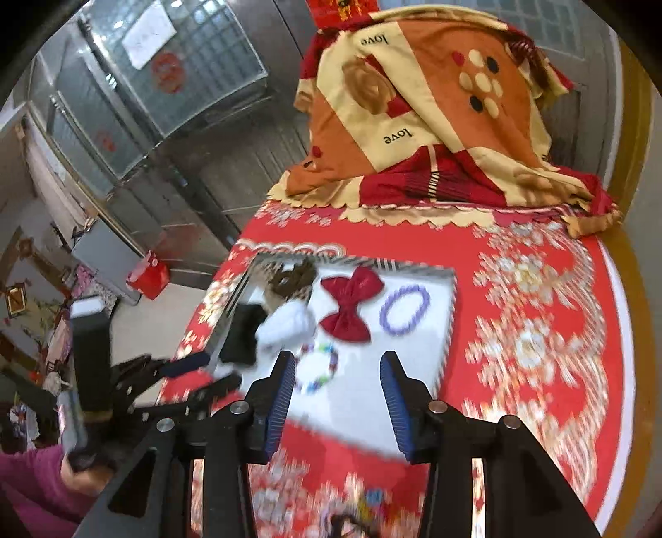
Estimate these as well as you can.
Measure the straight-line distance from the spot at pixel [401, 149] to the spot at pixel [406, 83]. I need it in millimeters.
144
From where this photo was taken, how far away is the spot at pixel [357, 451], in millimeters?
250
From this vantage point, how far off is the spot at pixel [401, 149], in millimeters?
433
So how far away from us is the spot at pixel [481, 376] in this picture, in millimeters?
249
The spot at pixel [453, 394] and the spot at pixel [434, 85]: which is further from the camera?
spot at pixel [434, 85]
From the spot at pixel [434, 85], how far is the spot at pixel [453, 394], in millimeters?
524
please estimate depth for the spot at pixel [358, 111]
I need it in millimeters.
423
